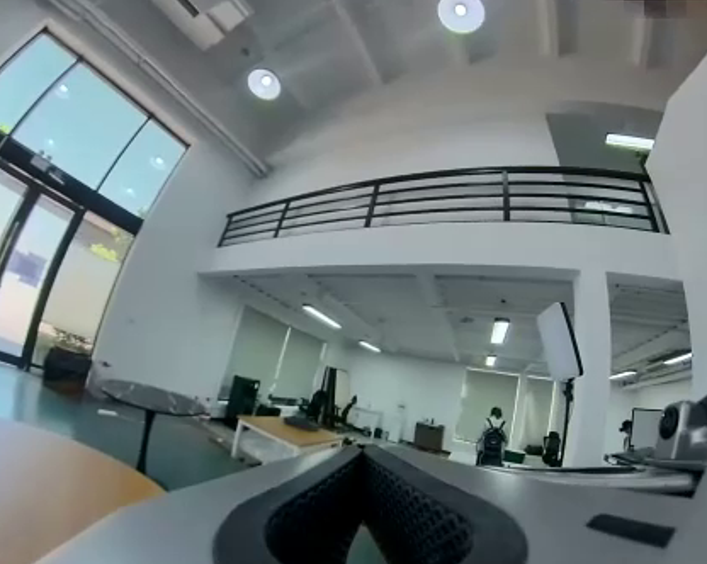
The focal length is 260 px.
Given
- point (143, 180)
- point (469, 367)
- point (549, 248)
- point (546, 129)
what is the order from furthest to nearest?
1. point (469, 367)
2. point (143, 180)
3. point (546, 129)
4. point (549, 248)

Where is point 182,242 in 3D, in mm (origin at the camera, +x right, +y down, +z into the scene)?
(-2567, -672, 3549)

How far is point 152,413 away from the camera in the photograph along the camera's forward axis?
1.24m

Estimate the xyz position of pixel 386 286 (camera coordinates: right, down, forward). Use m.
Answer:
(0.406, 0.049, 3.169)

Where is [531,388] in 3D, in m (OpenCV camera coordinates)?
(3.932, 2.220, 4.664)

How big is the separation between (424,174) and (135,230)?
12.641 ft

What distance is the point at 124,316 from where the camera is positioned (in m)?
2.80

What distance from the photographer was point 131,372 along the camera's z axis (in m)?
2.78

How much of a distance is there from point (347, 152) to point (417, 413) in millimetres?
5413

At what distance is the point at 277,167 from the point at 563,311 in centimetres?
449.4

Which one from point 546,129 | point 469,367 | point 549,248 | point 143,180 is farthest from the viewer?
point 469,367

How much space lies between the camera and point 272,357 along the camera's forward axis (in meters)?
5.16

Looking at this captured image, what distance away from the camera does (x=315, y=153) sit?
151.98 inches

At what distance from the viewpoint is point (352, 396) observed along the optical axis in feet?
20.22

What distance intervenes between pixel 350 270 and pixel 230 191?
3.00 m

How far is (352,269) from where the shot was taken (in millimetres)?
2608

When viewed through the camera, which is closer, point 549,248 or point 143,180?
point 549,248

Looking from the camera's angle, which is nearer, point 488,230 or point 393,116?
point 488,230

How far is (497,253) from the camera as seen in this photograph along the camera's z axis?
6.239 feet

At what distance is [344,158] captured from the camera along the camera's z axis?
3503 mm

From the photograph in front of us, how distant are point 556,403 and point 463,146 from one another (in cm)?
534.5

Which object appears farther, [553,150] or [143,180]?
[143,180]

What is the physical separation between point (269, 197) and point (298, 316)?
106.17 inches
